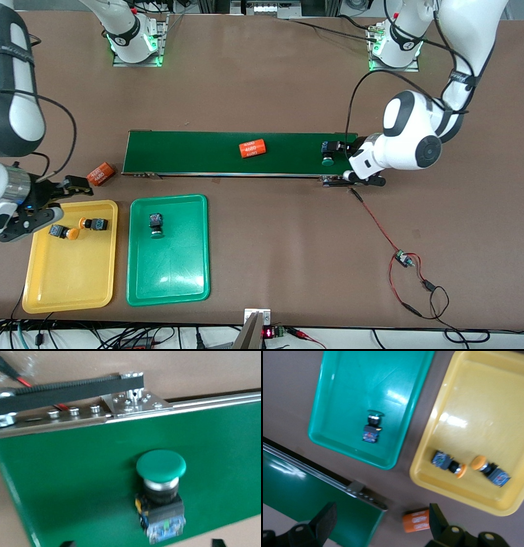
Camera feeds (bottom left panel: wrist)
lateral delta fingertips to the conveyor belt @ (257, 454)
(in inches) right: 4.3 in
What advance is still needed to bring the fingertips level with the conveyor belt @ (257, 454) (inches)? 3.4 in
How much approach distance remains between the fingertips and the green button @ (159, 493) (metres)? 0.035 m
